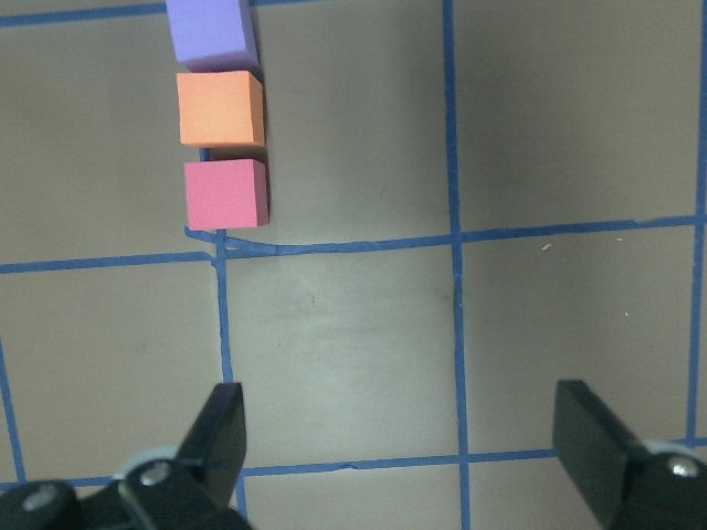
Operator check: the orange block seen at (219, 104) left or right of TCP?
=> left
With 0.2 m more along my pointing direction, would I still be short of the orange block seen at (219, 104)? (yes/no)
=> yes
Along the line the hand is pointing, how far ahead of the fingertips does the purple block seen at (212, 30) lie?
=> 0.277 m
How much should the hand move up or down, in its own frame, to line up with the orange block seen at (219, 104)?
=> up 0.111 m
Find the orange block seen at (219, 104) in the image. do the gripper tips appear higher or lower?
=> lower
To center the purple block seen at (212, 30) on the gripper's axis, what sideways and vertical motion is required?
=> left 0.134 m, up 0.165 m
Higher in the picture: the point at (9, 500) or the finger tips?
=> the finger tips
